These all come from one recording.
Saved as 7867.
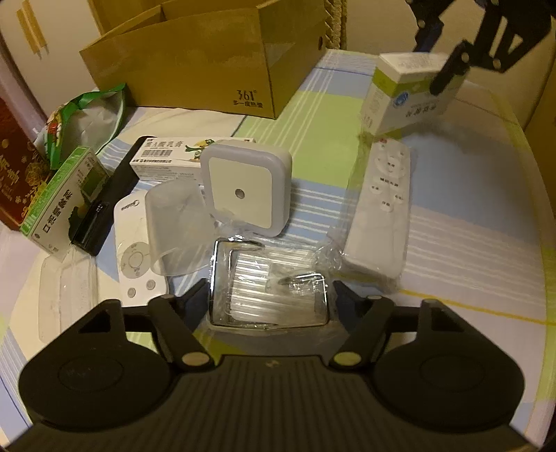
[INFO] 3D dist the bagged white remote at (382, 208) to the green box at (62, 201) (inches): 10.8
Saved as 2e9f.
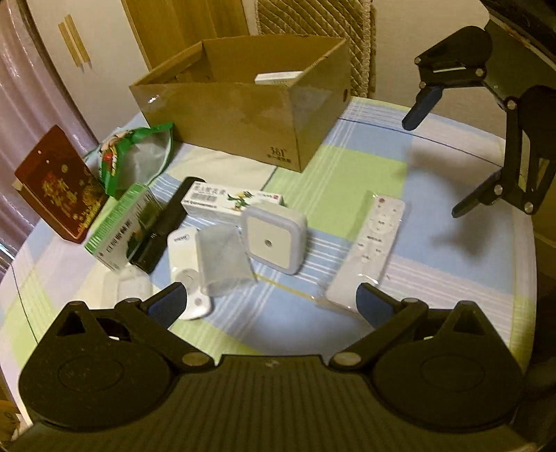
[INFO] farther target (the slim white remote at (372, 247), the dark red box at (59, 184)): dark red box
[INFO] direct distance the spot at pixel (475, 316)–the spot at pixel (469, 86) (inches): 7.1
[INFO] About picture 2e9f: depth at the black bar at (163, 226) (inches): 11.9
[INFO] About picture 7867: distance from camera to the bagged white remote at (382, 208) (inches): 6.4
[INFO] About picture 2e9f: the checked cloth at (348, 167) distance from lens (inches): 12.7
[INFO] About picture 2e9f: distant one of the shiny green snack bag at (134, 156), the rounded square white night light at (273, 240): shiny green snack bag
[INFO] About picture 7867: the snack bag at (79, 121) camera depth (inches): 9.5
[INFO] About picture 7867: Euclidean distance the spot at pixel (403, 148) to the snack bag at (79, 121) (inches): 14.5
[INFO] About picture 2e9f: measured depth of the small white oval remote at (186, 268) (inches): 10.3
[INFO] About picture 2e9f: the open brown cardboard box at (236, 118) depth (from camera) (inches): 12.0
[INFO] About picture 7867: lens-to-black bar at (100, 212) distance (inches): 8.2
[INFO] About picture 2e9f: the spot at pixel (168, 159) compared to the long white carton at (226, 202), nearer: long white carton at (226, 202)
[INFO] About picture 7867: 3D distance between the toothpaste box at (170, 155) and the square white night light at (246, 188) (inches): 3.9
